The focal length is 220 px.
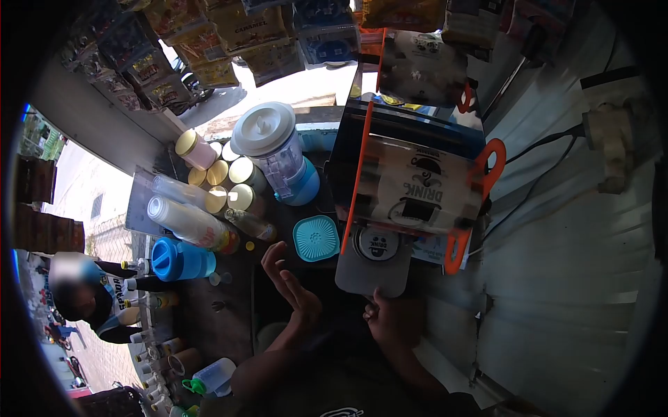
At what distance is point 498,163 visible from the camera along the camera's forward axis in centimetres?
16.0

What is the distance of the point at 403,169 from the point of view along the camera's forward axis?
193mm

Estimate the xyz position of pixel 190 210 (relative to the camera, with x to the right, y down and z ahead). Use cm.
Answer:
(-36.7, -0.1, 42.6)

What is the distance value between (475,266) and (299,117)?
0.751 metres

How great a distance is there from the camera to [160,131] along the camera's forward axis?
50.8 centimetres

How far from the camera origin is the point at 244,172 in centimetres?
60.2

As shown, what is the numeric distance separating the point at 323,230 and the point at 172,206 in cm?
44.5

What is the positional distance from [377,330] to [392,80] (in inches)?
19.45

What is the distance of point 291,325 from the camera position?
339mm

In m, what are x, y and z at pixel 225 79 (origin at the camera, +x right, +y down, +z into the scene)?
(-0.219, -0.249, 0.305)

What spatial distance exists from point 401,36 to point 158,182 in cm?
63.7

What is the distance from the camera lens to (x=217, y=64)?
0.256 meters

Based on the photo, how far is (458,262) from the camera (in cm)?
21.3

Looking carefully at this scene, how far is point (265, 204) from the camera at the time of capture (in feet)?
2.231

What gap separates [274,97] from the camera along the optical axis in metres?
1.858

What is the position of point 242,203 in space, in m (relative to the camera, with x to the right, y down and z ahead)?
(-0.287, -0.022, 0.573)
